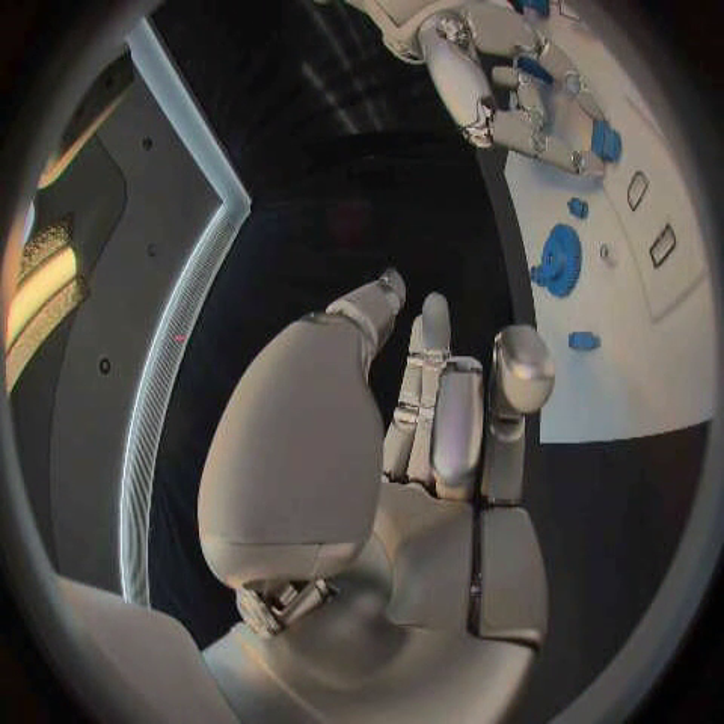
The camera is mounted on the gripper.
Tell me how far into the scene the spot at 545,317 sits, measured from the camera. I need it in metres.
0.199 m
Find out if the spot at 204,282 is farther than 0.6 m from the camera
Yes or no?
yes
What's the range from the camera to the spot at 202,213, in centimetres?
115.8 cm
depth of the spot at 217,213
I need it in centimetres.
126.4 cm
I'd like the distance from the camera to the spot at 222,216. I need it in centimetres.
127.7 cm
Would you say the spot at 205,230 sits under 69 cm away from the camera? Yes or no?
no
